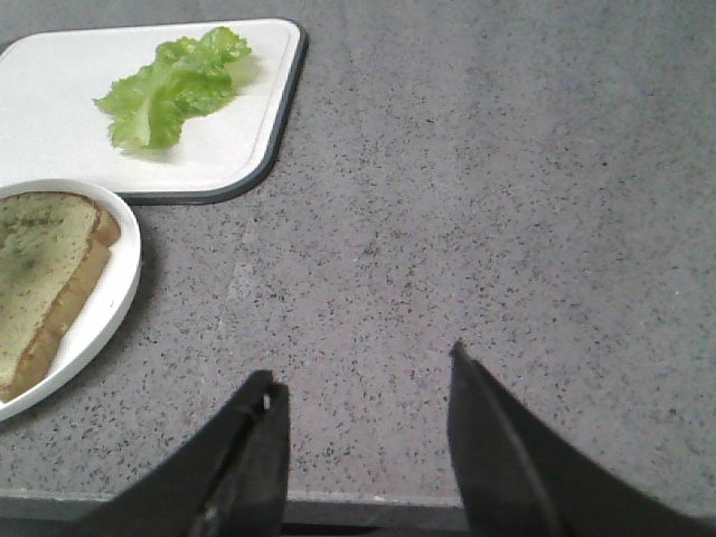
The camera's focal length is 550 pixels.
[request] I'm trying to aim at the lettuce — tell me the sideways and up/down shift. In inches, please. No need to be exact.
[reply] Move 6 inches left and 2 inches up.
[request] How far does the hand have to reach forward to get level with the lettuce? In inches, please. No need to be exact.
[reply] It's 15 inches.
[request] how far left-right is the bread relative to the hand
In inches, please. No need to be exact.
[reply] 7 inches left.
